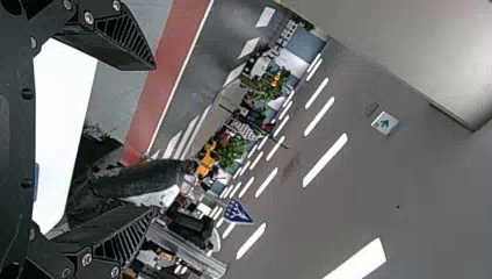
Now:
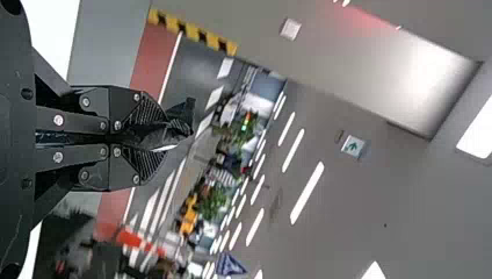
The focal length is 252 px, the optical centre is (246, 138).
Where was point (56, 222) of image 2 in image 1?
[90, 142]
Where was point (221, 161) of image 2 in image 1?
[244, 113]
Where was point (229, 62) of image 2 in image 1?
[270, 11]
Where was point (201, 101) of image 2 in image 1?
[235, 50]
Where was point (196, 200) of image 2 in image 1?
[215, 147]
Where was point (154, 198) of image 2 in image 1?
[176, 139]
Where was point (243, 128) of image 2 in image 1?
[272, 85]
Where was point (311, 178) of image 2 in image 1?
[332, 147]
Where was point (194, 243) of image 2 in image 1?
[207, 186]
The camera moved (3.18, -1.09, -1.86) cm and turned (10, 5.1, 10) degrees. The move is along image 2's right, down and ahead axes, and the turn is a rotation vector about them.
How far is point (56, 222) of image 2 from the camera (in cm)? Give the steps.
In image 1: (90, 142)
Lens distortion: small
Without the rotation = (90, 142) rotated by (-10, -5.1, -10) degrees = (59, 220)
Disparity in x = 59 - 56 = 3 px, too small to triangulate
Depth by eye ≈ 157.2 cm
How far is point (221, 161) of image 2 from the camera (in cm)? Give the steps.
In image 1: (244, 113)
Lens distortion: small
Without the rotation = (244, 113) rotated by (-10, -5.1, -10) degrees = (221, 160)
Disparity in y = 160 - 161 = -1 px, too small to triangulate
Depth by eye ≈ 842.7 cm
